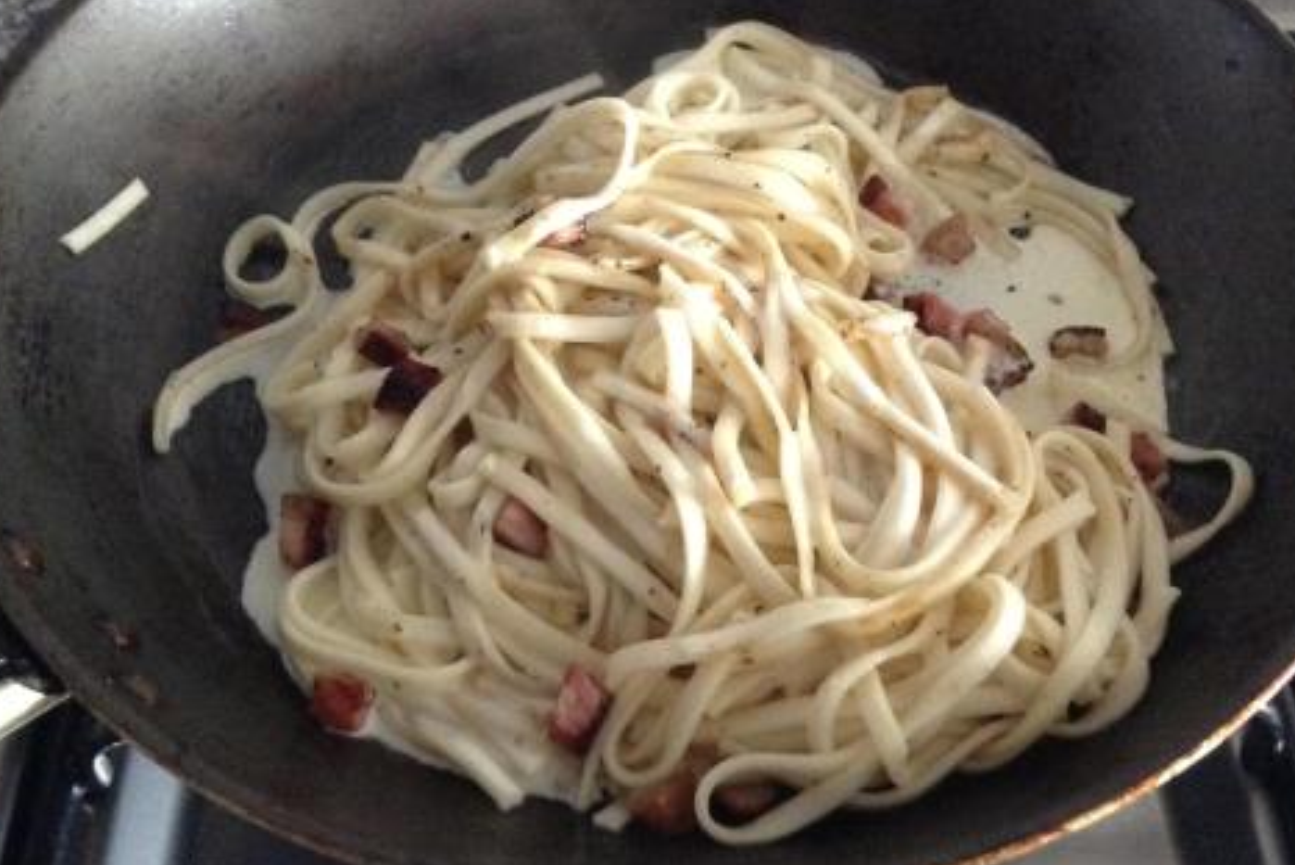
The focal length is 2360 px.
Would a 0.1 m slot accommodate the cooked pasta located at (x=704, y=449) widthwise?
no
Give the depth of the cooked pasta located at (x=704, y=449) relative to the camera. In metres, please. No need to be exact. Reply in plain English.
Looks like 0.44 m.
